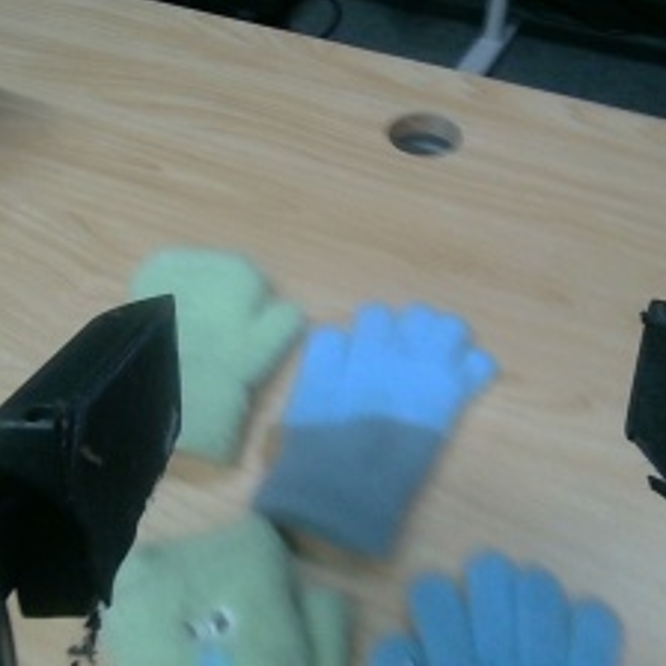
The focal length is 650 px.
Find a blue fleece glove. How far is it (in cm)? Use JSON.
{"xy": [390, 376], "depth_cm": 29.5}
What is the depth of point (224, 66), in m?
0.480
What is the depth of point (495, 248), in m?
0.361
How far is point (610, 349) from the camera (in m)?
0.316
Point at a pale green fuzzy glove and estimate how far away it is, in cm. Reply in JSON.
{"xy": [239, 325], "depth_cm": 30.4}
